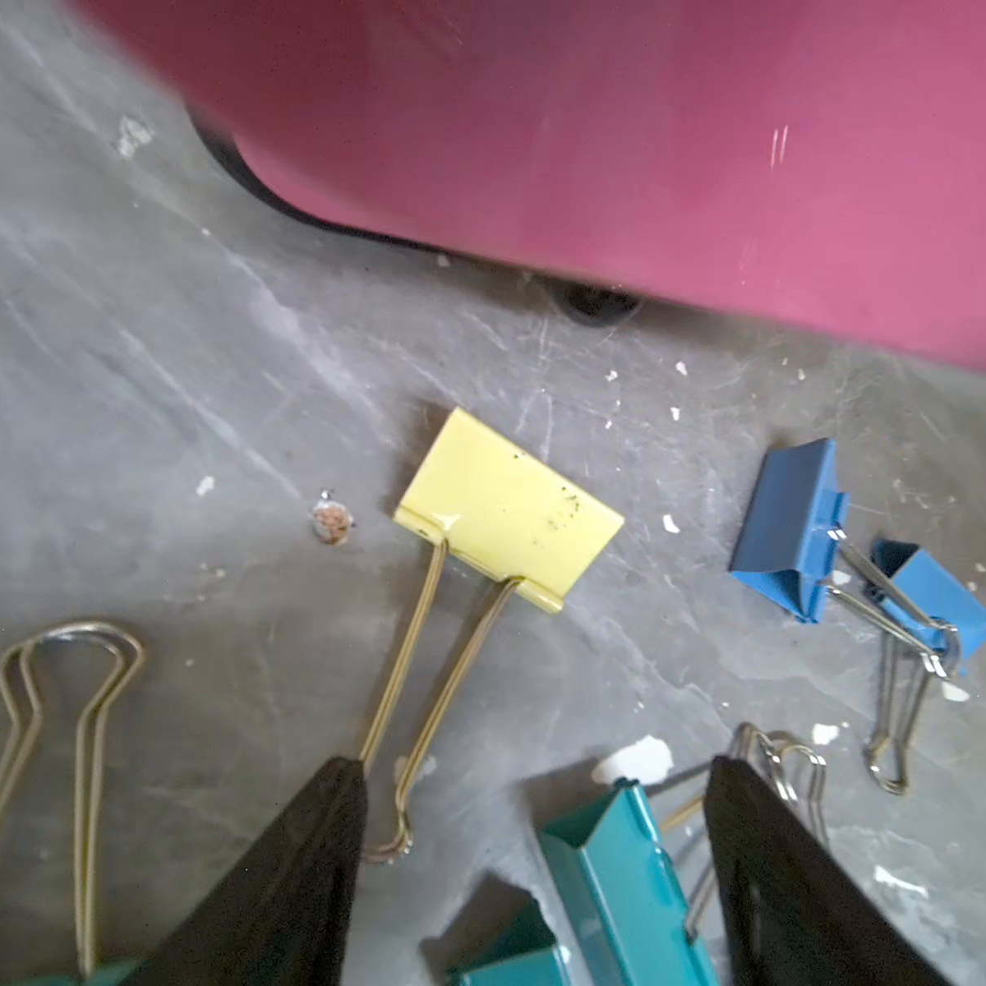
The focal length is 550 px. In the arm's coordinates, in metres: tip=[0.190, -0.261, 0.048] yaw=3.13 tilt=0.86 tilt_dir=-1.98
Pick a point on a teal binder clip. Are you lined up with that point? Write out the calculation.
Teal binder clip: at (608, 860)
Where the gripper would land if lowered vertically: (447, 751)
Gap right in the picture ≈ 0.036 m
Gap up in the picture ≈ -0.023 m
Picture right, in the arm's axes = (cos(yaw), sin(yaw)) = (cos(3.13), sin(3.13)) = (-1.000, 0.012)
Picture up, in the arm's axes = (-sin(yaw), cos(yaw)) = (-0.012, -1.000)
Move = gap right × picture right + gap up × picture up = 0.036 × (-1.000, 0.012) + (-0.023) × (-0.012, -1.000) = (-0.036, 0.023) m
Goal = tip + move = (0.190, -0.261) + (-0.036, 0.023) = (0.154, -0.238) m
Distance to move = √((-0.036)² + 0.023²) = 0.043 m
Lined up (within 0.02 m)? 0.043 ≥ 0.02, so no
